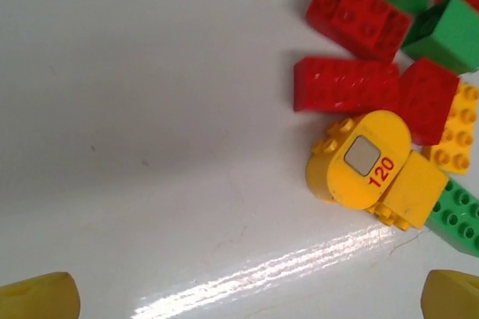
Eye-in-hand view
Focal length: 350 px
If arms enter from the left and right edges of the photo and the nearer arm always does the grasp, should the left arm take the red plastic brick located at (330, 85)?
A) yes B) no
B)
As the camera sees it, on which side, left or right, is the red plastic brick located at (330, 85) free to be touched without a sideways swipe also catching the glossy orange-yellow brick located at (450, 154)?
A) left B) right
A)
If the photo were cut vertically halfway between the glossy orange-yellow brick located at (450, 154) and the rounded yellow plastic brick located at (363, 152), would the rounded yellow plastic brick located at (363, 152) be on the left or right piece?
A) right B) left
B)
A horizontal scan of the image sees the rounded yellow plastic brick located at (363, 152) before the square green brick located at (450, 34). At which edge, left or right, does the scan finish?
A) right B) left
A)
